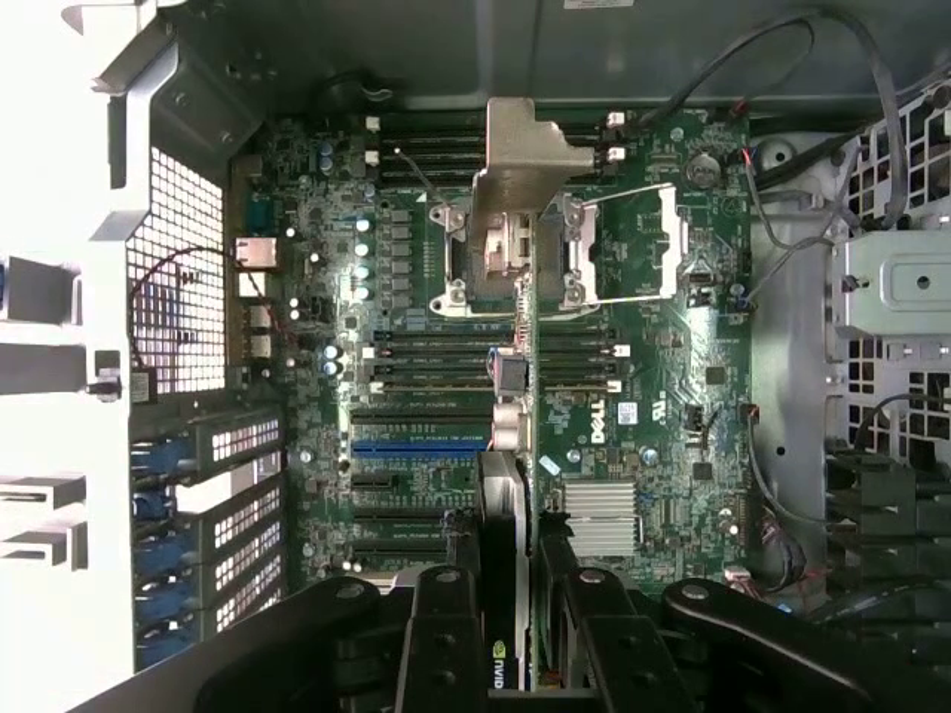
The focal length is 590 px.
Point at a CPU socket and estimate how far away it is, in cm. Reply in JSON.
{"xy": [461, 274], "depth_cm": 35.6}
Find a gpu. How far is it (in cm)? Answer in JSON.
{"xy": [505, 496], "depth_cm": 14.7}
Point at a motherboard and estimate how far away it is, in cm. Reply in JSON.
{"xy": [661, 373], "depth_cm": 35.5}
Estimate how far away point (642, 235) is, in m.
0.35
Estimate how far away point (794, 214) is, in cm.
36.7
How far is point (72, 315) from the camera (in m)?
0.38
